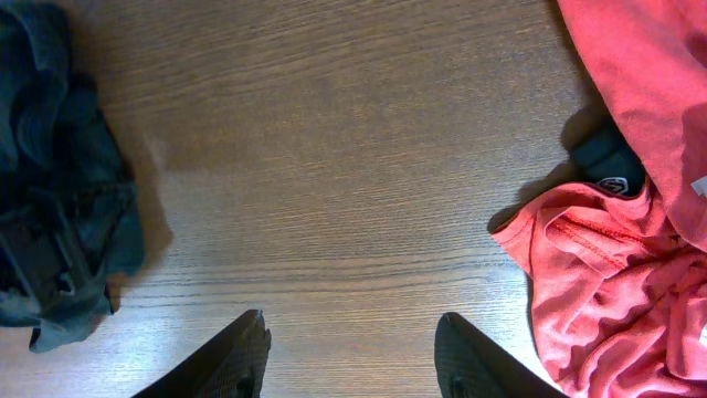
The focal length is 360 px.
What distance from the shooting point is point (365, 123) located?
0.26 m

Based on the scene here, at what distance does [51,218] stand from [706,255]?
1.280ft

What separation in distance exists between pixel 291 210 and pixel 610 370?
25.8cm

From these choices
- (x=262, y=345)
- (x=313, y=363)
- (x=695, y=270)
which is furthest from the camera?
(x=313, y=363)

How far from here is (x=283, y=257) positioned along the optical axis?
29.4 centimetres

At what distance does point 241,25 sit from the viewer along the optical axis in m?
0.26

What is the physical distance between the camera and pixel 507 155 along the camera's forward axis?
0.805 feet

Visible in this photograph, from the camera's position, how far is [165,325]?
1.095ft

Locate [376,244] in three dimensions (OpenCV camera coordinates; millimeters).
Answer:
(20, 36, 277)

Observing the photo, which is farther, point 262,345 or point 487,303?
point 487,303

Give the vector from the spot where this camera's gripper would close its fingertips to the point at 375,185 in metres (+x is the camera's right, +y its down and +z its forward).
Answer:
(0.019, -0.044, 0.172)

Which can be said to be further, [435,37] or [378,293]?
[378,293]

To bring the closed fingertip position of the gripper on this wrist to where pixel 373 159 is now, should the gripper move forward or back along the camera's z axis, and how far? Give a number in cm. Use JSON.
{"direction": "forward", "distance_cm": 16.8}

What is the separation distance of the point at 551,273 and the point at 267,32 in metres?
0.26

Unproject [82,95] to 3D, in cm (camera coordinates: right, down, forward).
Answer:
(-21.1, -8.1, 28.0)

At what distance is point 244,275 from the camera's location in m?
0.30

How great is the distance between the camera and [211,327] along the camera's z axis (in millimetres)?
324

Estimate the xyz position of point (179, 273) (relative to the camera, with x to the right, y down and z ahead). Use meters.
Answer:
(-0.152, 0.067, 0.317)

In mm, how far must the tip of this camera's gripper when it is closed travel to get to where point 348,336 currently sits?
222

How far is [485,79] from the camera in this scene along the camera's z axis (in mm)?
237

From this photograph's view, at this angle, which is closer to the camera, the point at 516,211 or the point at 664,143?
the point at 664,143

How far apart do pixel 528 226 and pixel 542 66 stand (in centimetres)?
10.6

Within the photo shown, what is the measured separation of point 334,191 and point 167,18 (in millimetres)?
180

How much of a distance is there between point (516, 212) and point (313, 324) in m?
0.18

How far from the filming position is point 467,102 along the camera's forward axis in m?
0.24

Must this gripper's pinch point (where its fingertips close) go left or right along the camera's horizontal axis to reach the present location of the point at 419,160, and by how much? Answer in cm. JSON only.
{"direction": "right", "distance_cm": 5.0}

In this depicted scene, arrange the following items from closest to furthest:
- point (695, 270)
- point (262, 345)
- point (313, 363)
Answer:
point (262, 345) < point (695, 270) < point (313, 363)
